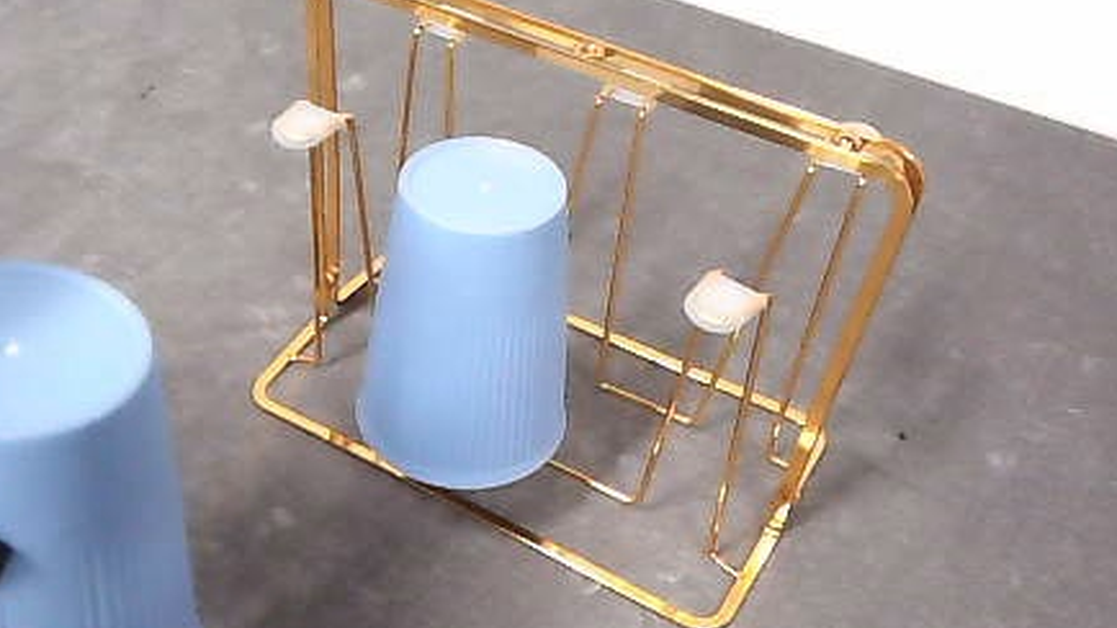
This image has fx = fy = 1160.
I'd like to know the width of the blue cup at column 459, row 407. The breadth of the blue cup at column 459, row 407 is about 6.8 cm.
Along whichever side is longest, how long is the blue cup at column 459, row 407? Lengthwise, the blue cup at column 459, row 407 comes in at around 12.6 cm.
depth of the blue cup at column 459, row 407 The distance from the camera to the blue cup at column 459, row 407 is 41.1 cm.
